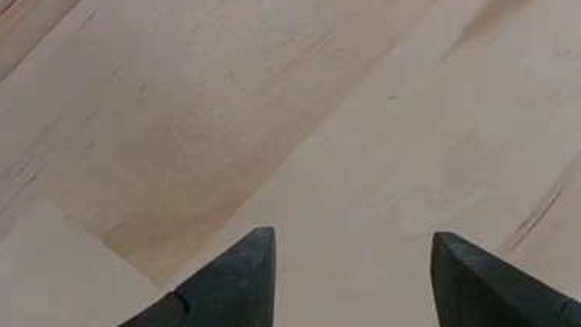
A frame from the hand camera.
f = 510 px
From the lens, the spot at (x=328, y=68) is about 16.7 centimeters away.
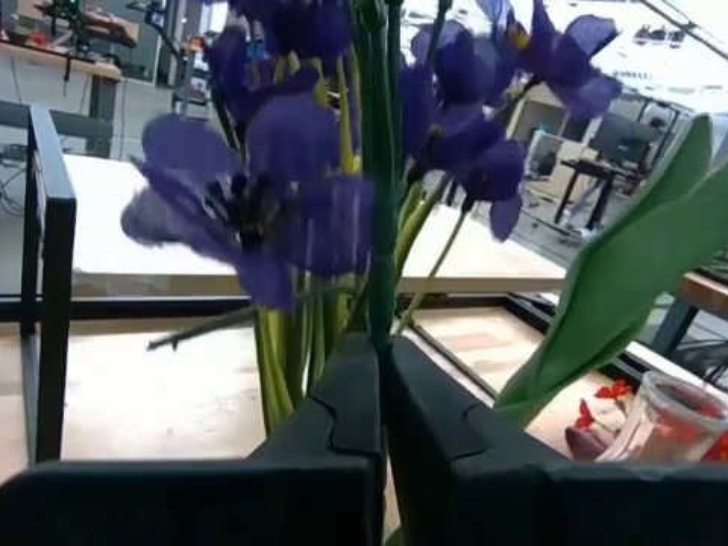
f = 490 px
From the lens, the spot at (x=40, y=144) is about 24.9 centimeters away.
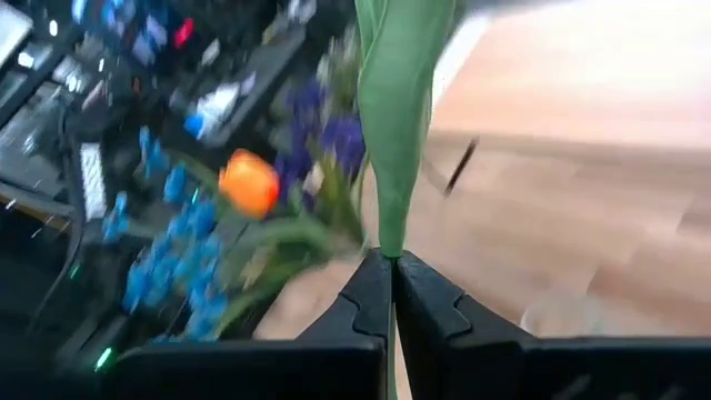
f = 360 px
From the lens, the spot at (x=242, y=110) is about 108.0 centimeters away.
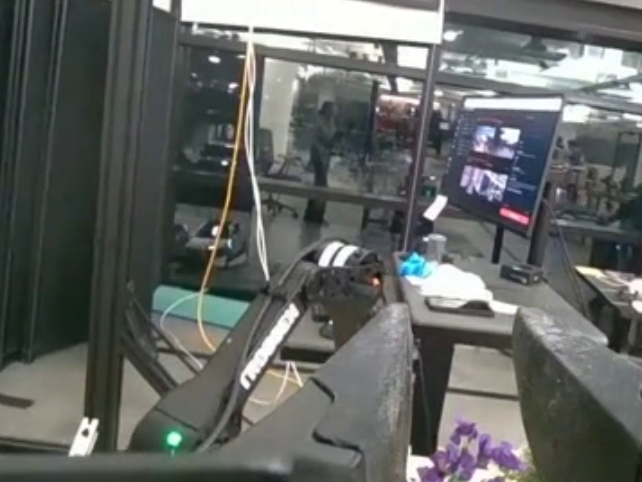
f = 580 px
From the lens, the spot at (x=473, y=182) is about 149.9 centimeters away.
